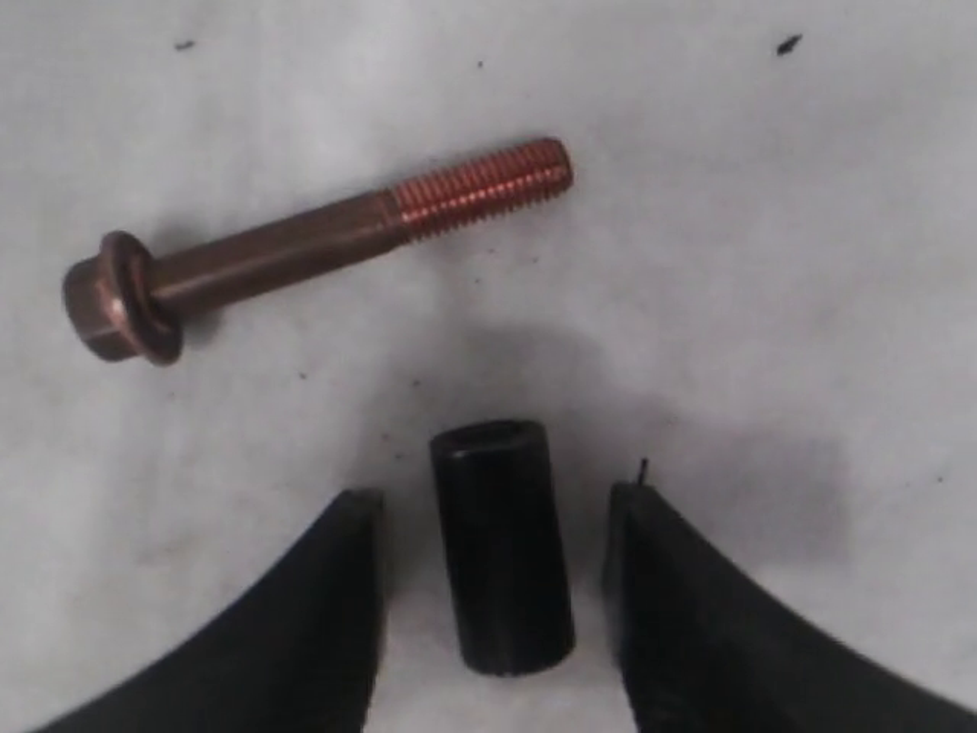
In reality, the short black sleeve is 1.8 cm wide.
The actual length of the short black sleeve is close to 3.8 cm.
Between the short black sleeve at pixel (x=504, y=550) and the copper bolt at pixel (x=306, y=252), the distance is 5.4 cm.
